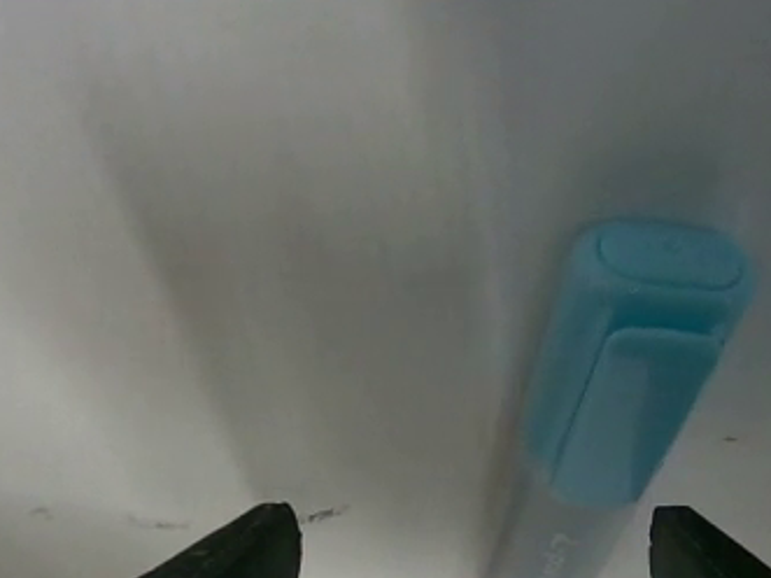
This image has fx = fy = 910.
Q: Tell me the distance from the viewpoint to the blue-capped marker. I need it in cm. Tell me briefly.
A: The range from the camera to the blue-capped marker is 11.0 cm.
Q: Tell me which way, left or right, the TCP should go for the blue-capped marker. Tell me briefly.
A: Relative to my fingers, the blue-capped marker is on my right.
